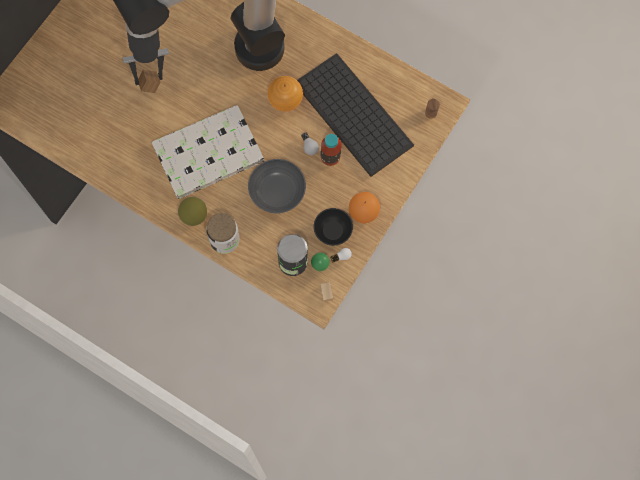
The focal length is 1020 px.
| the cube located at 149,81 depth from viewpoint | 8 feet. |
